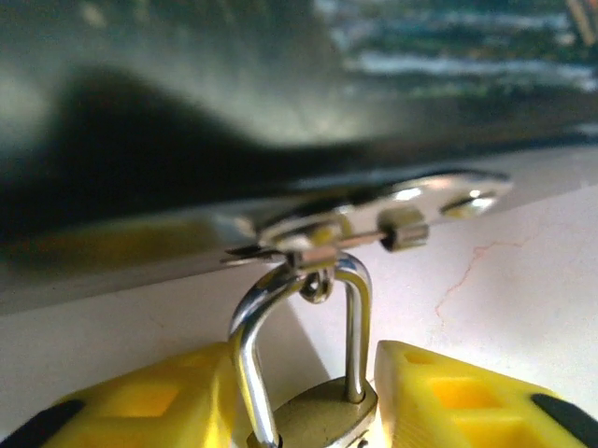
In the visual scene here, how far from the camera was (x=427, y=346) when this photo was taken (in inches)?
4.62

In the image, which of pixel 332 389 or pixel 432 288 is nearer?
pixel 332 389

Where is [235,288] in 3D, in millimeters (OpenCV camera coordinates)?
(-18, 18, 101)

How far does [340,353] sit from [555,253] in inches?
3.99

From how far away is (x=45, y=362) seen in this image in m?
0.08

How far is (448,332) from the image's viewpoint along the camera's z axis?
0.397 feet

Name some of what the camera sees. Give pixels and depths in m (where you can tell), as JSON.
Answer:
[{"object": "latch", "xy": [374, 210]}, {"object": "brass padlock", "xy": [322, 411], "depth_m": 0.079}]

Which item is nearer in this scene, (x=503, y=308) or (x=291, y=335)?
(x=291, y=335)

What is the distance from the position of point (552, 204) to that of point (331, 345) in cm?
11.4

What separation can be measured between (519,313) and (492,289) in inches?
0.55

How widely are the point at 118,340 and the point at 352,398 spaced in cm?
5.8

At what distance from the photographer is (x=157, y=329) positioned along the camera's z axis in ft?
0.30

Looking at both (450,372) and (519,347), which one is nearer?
(450,372)

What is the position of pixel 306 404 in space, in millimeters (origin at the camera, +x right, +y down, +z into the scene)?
(2, 40, 80)

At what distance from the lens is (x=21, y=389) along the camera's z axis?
81 mm

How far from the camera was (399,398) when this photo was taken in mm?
72

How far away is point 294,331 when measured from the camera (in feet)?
0.34

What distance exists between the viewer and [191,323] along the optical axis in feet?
0.31
